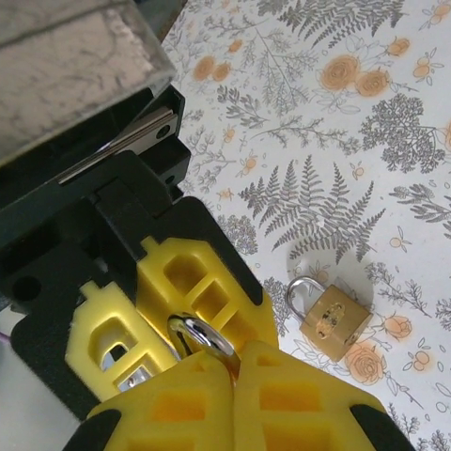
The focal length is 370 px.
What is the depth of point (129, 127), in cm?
11.1
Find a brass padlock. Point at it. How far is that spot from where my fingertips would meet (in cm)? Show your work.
Where the fingertips would meet: pixel (233, 365), depth ≈ 9.3 cm
Brass padlock: pixel (335, 319), depth ≈ 28.7 cm
Forward = object depth - fingertip depth = 28.7 - 9.3 = 19.4 cm
Right of the fingertips ≈ 8.3 cm
Down from the fingertips ≈ 3.9 cm
Straight-line distance = √(forward² + right² + down²) = √(19.4² + 8.3² + 3.9²) = 21.5 cm
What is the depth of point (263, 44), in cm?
45.6
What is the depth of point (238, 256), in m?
0.108
